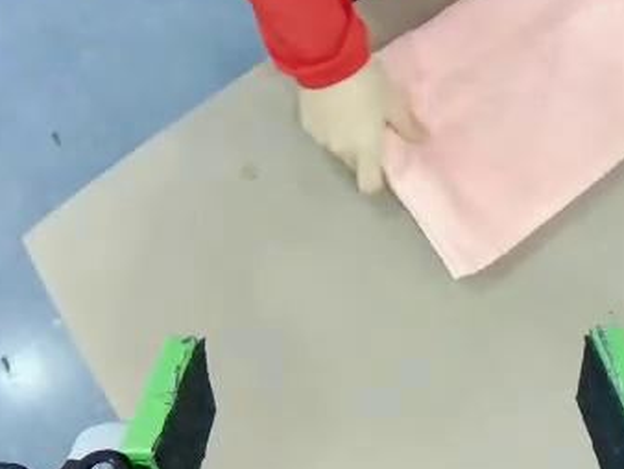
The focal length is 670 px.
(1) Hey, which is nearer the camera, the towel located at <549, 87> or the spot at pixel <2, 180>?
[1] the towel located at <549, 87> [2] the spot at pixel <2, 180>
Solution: 1
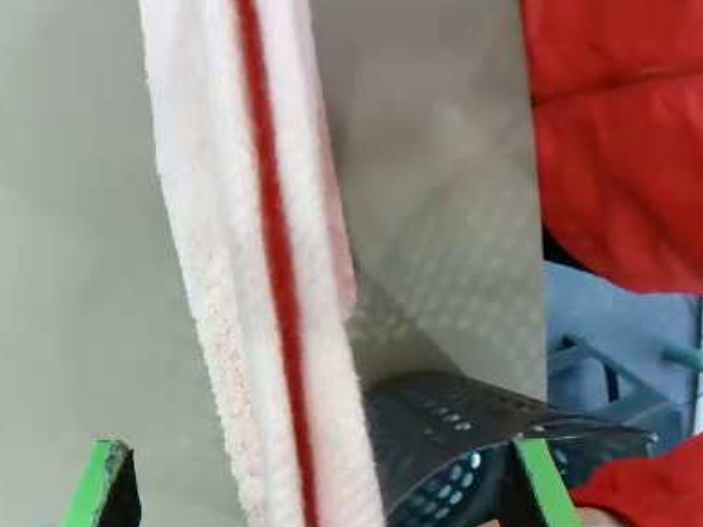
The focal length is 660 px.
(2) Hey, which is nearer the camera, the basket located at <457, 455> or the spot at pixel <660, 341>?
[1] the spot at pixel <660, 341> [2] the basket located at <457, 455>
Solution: 2
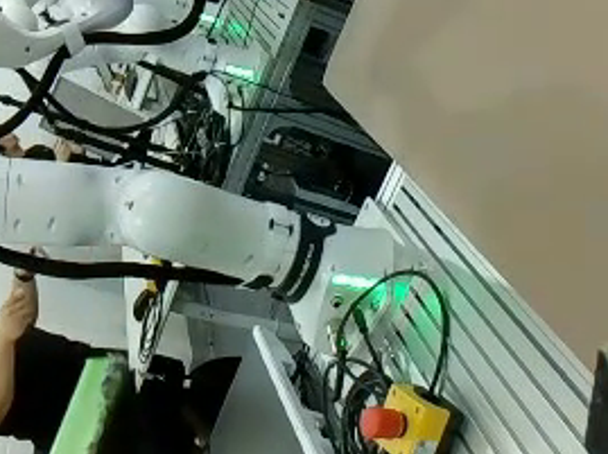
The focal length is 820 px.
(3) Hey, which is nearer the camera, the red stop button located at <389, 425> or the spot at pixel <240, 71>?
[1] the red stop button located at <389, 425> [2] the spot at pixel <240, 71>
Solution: 1
